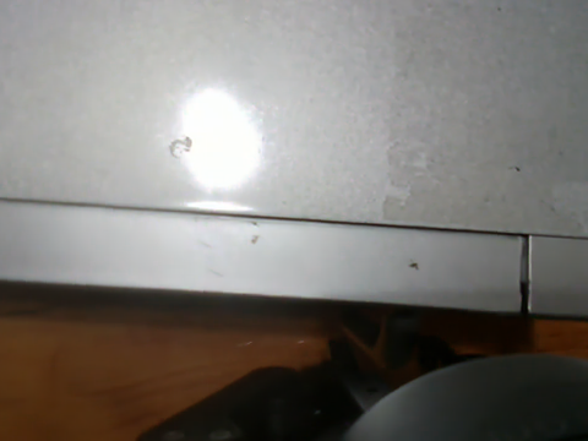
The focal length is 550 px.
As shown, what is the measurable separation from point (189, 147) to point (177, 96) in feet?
0.051

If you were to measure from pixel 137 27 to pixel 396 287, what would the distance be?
0.354 feet

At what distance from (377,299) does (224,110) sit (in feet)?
0.235

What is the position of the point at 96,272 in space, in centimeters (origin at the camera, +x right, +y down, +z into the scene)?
(-5.7, 1.5, 16.0)

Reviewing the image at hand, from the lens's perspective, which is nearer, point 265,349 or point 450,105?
point 450,105

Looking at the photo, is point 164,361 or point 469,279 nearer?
point 469,279

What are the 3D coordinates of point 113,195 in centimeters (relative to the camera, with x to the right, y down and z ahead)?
(-5.2, -0.7, 16.0)

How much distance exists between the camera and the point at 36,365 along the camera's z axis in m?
0.417

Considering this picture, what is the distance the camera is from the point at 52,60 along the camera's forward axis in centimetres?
16.2

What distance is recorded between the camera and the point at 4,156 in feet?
0.525

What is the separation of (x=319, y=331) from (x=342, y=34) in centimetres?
29.7

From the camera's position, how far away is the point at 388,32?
0.544 ft

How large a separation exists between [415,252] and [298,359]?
280mm

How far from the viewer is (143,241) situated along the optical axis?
161mm

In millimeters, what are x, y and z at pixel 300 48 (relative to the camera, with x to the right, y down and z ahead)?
(2, -51, 165)

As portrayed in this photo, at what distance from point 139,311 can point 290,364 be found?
0.123m

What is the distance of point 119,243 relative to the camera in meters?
0.161

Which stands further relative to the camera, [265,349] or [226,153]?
[265,349]

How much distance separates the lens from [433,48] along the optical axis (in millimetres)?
166

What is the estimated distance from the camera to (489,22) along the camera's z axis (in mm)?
167

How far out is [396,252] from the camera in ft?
0.537
